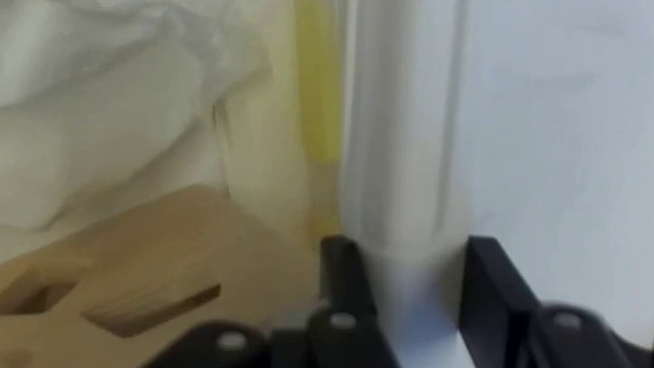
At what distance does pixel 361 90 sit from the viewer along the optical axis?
14.9 centimetres

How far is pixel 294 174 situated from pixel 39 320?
13.9 centimetres

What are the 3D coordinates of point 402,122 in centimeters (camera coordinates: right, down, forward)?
(1.4, -1.2, 14.8)

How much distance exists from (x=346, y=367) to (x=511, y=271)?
0.175 feet

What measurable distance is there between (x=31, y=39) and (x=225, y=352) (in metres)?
0.103

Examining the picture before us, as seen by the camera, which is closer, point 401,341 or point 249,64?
point 401,341

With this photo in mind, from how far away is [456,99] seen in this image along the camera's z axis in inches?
5.88

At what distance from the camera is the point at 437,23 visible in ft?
0.464

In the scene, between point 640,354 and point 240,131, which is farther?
point 240,131

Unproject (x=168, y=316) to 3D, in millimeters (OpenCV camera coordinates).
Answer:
(-44, 37, 212)

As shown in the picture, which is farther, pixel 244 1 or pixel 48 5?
pixel 244 1

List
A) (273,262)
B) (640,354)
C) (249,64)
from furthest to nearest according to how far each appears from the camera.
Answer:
(249,64)
(273,262)
(640,354)

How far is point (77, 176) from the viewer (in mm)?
228

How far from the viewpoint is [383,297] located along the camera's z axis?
16.2cm

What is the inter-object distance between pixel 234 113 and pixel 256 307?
0.142m

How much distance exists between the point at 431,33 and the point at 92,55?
9.4cm

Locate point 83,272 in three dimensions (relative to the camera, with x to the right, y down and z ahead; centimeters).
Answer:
(-8.2, 3.0, 25.3)

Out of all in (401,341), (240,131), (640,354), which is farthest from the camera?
(240,131)

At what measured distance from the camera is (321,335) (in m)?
0.123

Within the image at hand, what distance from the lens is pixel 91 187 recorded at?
23.5 cm

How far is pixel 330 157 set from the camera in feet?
1.054

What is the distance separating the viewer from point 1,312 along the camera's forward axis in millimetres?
243
